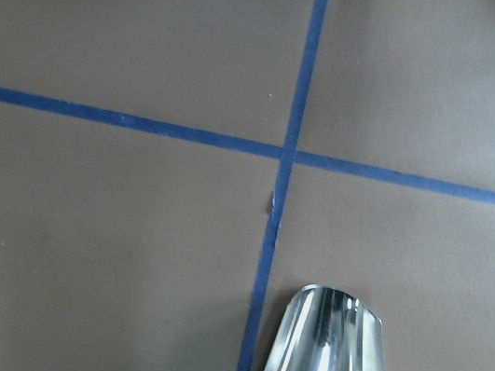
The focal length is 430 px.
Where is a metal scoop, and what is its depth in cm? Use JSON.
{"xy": [325, 356], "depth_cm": 30.8}
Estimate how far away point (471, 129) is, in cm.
34.1
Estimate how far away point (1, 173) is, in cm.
29.5
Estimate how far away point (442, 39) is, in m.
0.34
